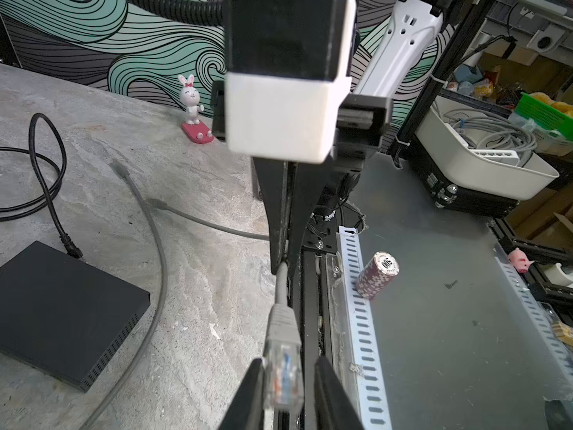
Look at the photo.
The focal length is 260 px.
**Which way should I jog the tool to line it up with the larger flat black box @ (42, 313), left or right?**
For the larger flat black box @ (42, 313), it's left.

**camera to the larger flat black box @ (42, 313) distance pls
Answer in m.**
Close to 0.279 m.

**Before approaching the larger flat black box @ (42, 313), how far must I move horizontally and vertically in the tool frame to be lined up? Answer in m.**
To line the gripper up with the larger flat black box @ (42, 313) in its own frame, it should move 0.261 m left and 0.123 m down.

